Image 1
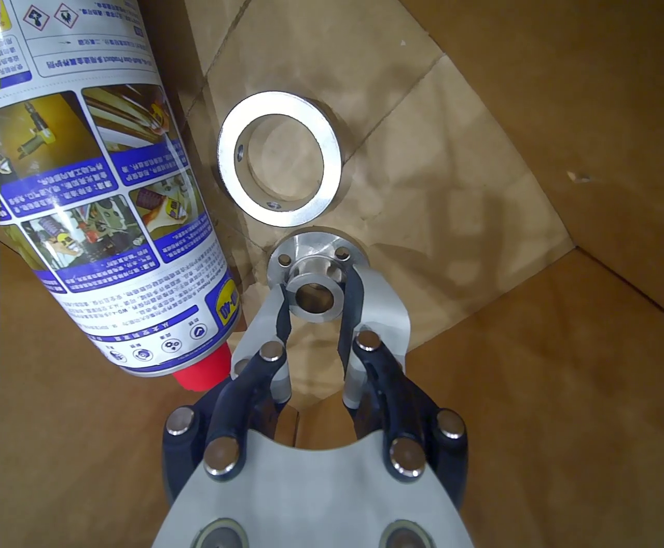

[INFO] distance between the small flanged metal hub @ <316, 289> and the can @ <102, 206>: 9.0 centimetres
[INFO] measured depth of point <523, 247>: 12.6 centimetres
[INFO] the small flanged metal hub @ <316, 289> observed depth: 12.9 centimetres
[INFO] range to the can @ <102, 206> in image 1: 7.4 centimetres
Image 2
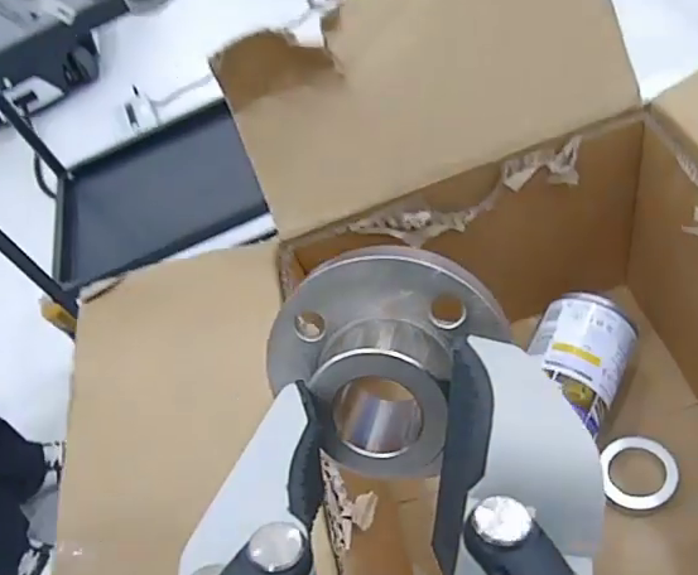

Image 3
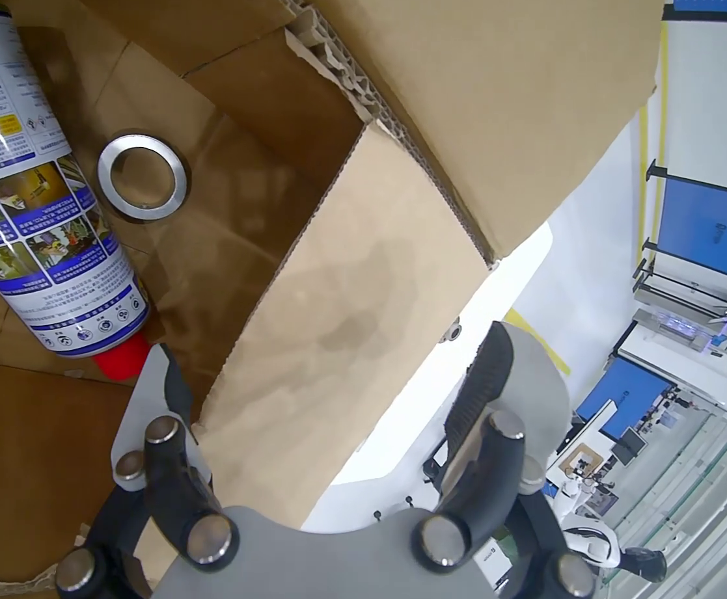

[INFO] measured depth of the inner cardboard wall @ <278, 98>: 15.0 centimetres
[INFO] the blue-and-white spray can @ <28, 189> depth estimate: 12.2 centimetres
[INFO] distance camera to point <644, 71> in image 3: 16.0 centimetres
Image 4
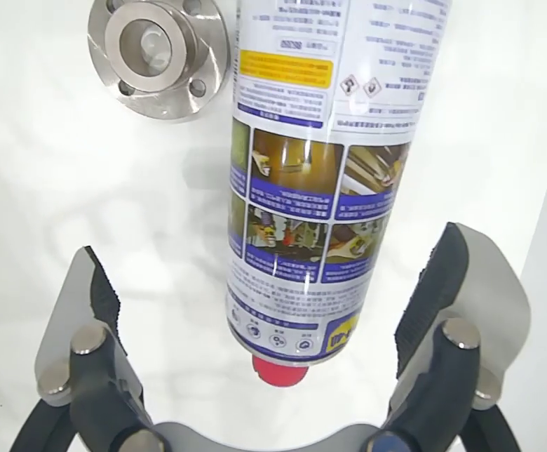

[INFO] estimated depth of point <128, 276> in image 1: 8.6 centimetres
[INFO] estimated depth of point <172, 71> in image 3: 17.9 centimetres
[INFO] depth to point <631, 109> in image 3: 17.3 centimetres
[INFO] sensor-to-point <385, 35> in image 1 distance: 8.7 centimetres
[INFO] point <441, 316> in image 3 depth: 19.8 centimetres
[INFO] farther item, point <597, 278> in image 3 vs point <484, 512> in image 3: Point <597, 278> in image 3
